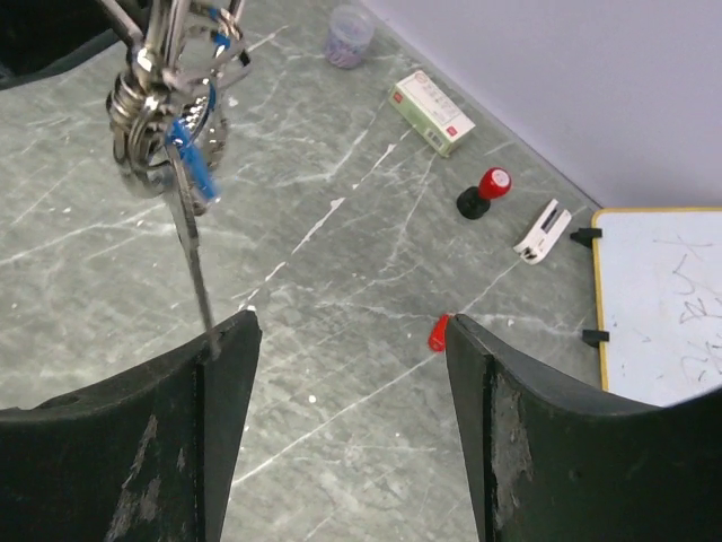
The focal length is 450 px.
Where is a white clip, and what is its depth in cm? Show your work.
Position in the image: (549, 225)
Endpoints: (531, 223), (555, 241)
Size in pixels = sqrt((555 - 531)^2 + (241 - 223)^2) = 30 px
True size ≈ 4.0 cm
Distance from the camera = focal length * true size / size in pixels = 450 * 4.0 / 30 = 60.0 cm
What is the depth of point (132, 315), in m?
0.424
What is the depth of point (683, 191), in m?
0.612
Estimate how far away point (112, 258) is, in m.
0.436
